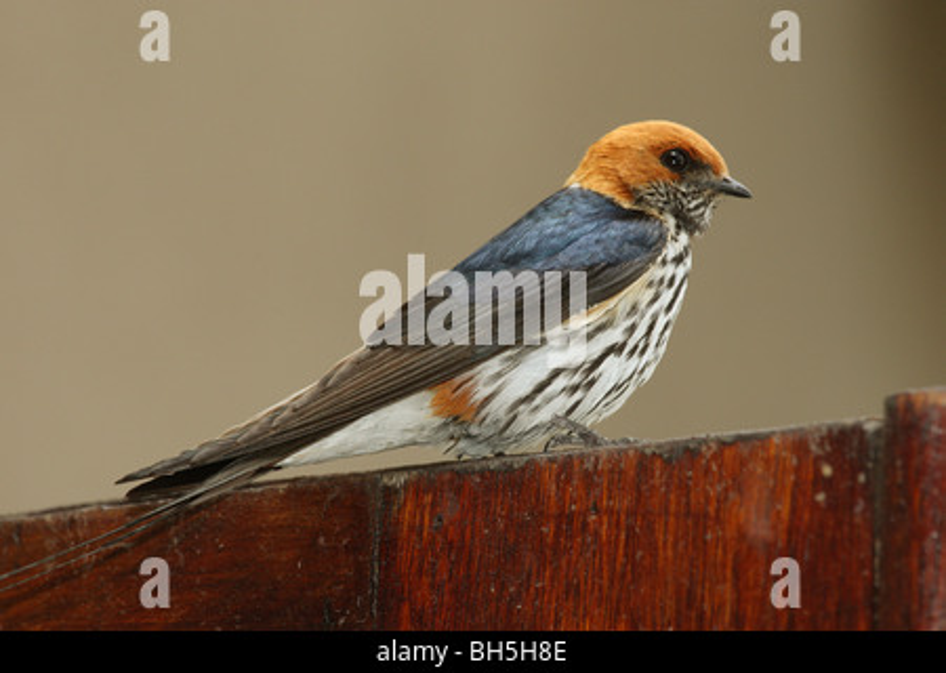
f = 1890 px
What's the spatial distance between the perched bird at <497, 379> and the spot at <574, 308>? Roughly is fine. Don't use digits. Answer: twenty-four millimetres
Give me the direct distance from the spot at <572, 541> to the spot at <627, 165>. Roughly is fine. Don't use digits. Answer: one hundred forty-seven millimetres
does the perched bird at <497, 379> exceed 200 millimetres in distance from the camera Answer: yes
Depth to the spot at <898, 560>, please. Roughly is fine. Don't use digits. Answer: two hundred seventy-nine millimetres
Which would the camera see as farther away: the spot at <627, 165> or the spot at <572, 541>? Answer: the spot at <627, 165>
